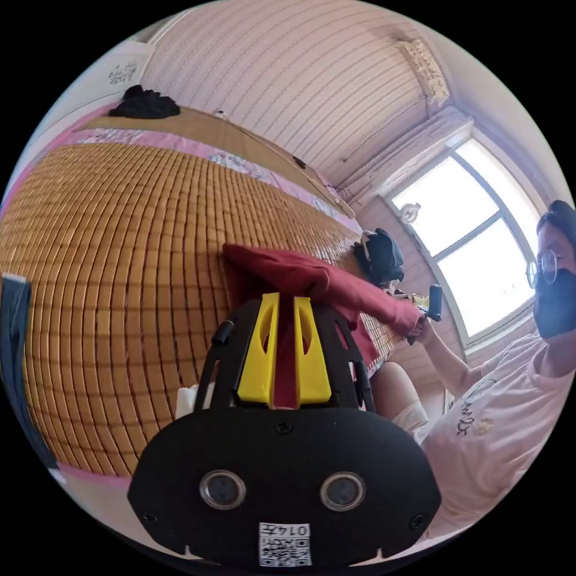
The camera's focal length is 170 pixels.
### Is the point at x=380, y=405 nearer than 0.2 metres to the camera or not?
nope

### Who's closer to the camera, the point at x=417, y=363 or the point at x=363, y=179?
point at x=417, y=363

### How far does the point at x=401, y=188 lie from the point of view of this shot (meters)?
1.47

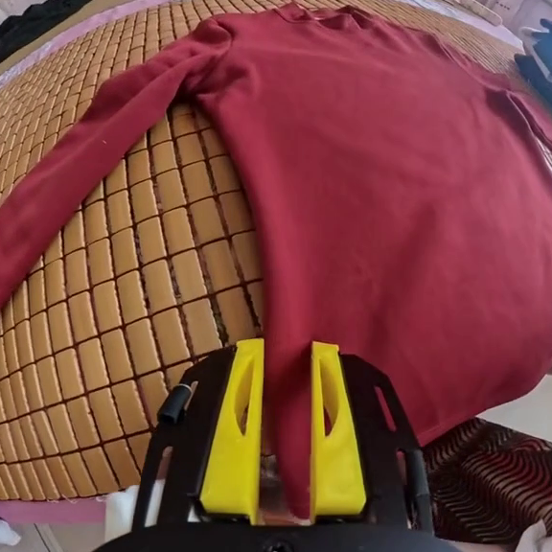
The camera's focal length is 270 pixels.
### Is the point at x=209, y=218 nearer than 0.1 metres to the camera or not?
nope

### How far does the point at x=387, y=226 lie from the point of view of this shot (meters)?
0.19

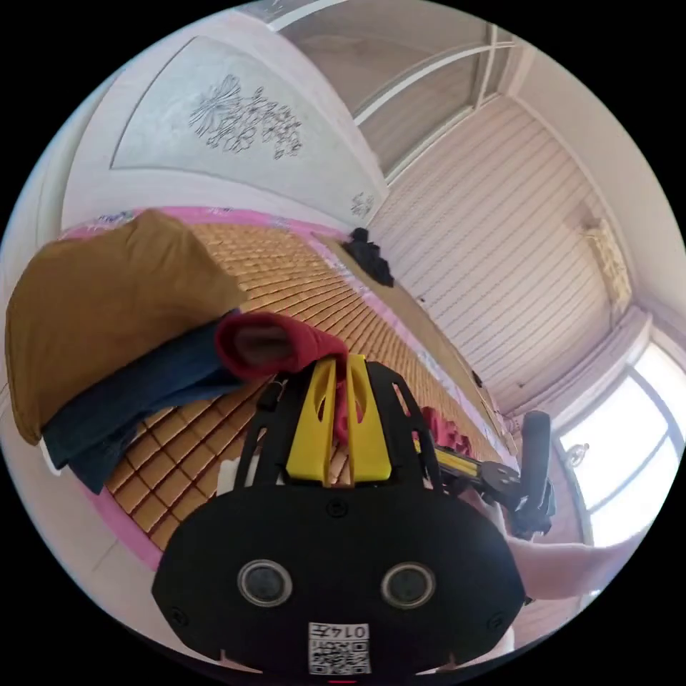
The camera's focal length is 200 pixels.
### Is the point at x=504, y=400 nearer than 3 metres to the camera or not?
yep

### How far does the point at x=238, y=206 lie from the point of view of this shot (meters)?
0.47

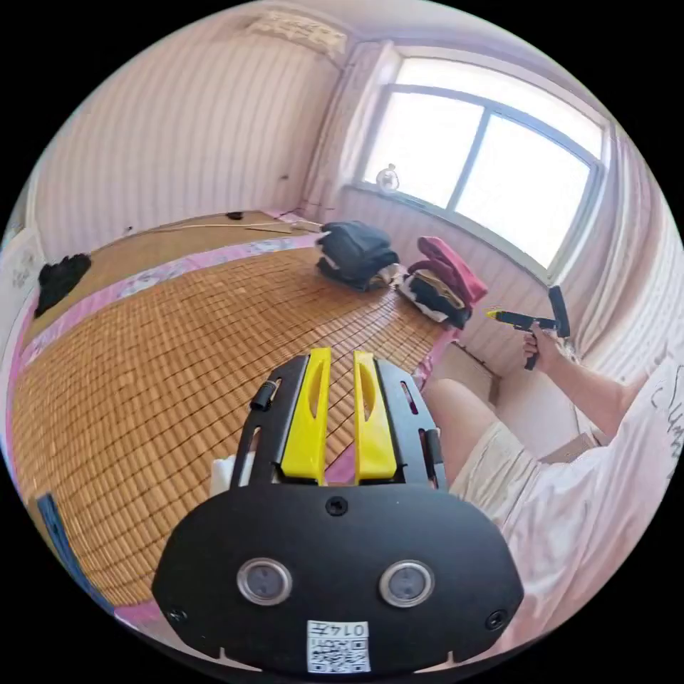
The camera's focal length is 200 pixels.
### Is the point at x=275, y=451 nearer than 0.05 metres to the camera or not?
nope

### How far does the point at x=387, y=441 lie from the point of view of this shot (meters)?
0.07

